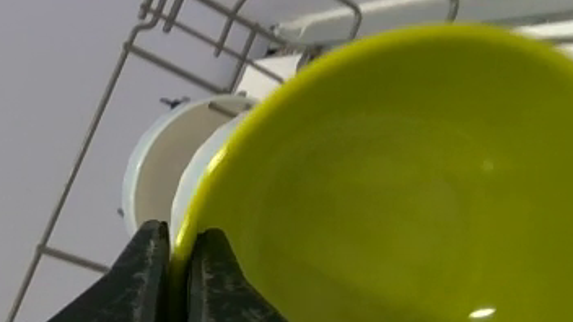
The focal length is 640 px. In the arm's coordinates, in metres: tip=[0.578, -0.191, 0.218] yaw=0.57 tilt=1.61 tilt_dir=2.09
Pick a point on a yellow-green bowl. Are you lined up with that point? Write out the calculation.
Yellow-green bowl: at (454, 205)
Spot straight below the gripper: (297, 278)
Gap right in the image ≈ 0.034 m
Gap up in the image ≈ 0.014 m
Image right, in the arm's axes = (cos(yaw), sin(yaw)) = (cos(0.57), sin(0.57)) = (0.842, 0.540)
Image up, in the arm's axes = (-sin(yaw), cos(yaw)) = (-0.540, 0.842)
Move = gap right * image right + gap up * image up = 0.034 * (0.842, 0.540) + 0.014 * (-0.540, 0.842) = (0.021, 0.030) m
Target = tip + move = (0.578, -0.191) + (0.021, 0.030) = (0.599, -0.161) m
Distance to move = sqrt(0.021^2 + 0.030^2) = 0.037 m
Lined up (within 0.02 m)? 0.037 >= 0.02, so no
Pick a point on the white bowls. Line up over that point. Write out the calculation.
White bowls: at (158, 148)
Spot straight below the gripper: (297, 278)
Gap right in the image ≈ -0.115 m
Gap up in the image ≈ 0.150 m
Image right, in the arm's axes = (cos(yaw), sin(yaw)) = (cos(0.57), sin(0.57)) = (0.842, 0.540)
Image up, in the arm's axes = (-sin(yaw), cos(yaw)) = (-0.540, 0.842)
Move = gap right * image right + gap up * image up = -0.115 * (0.842, 0.540) + 0.150 * (-0.540, 0.842) = (-0.178, 0.064) m
Target = tip + move = (0.578, -0.191) + (-0.178, 0.064) = (0.400, -0.127) m
Distance to move = sqrt((-0.178)^2 + 0.064^2) = 0.189 m
Lined up before the move (within 0.02 m)? 0.189 >= 0.02, so no
